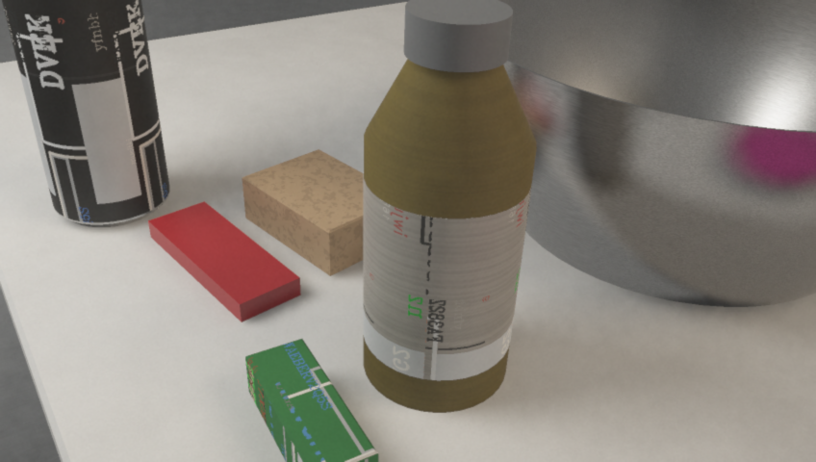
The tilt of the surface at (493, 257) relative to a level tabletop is 90°.
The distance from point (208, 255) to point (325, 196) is 0.056m.
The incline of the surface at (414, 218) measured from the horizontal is 89°.
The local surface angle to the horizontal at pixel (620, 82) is 65°.
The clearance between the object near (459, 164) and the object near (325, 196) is 0.039m.
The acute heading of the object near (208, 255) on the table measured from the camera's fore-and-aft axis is 43°.
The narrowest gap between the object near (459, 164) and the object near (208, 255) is 0.039m.
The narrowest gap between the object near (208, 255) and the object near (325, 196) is 0.013m.
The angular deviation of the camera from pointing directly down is 58°.
